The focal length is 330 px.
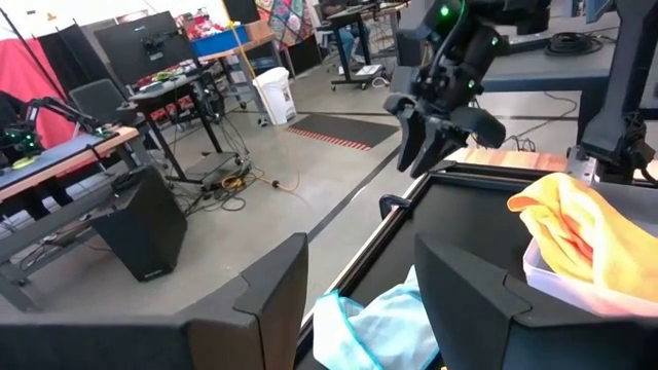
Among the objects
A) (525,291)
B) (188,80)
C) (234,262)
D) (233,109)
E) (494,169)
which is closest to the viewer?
(525,291)

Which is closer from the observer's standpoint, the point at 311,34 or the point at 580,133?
the point at 580,133

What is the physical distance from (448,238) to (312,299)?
1256 millimetres

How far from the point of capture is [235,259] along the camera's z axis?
226.5 cm

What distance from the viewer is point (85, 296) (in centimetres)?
235.2

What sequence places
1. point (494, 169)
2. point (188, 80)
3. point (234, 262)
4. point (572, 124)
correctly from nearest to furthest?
point (494, 169) → point (234, 262) → point (572, 124) → point (188, 80)

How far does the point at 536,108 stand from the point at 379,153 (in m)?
1.477

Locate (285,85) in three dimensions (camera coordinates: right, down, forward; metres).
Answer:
(-0.581, -1.275, 4.143)

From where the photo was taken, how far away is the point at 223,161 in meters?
3.430

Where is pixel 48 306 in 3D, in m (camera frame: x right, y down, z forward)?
(-2.028, 0.850, 2.360)

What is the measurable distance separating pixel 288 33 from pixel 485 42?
5.997m

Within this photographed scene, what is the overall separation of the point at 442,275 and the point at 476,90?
0.403 metres

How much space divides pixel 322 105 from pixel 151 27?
2.234 metres

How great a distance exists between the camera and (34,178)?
2.155m

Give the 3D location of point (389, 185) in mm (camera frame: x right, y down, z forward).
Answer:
(428, -20, 2501)

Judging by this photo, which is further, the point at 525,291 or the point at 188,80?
the point at 188,80

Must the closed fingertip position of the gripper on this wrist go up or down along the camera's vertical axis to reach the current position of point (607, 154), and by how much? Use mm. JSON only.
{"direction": "up", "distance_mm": 79}

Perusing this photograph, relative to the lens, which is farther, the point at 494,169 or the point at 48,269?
the point at 48,269

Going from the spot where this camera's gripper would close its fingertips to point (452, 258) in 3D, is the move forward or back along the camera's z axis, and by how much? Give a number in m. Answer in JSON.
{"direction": "back", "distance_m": 0.025}

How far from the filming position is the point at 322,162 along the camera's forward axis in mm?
3131

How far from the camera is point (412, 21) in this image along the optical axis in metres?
0.402

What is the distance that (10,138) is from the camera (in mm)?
2387

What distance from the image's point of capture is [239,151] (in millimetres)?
3733

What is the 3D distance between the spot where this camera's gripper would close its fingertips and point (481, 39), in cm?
39.9

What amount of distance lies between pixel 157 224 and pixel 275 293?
8.418 ft

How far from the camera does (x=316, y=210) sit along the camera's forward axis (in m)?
2.496

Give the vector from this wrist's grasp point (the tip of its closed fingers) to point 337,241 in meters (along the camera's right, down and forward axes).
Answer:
(0.027, 0.318, 2.018)
